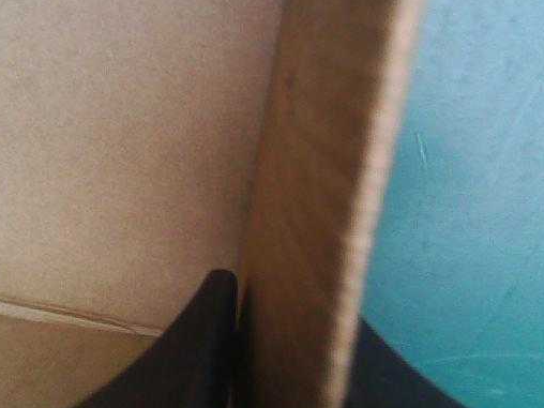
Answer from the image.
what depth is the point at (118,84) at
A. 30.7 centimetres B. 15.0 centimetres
B
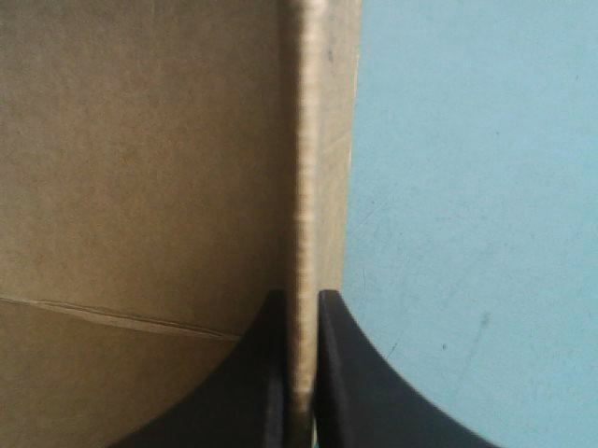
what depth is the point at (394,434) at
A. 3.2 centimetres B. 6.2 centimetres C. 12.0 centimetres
B
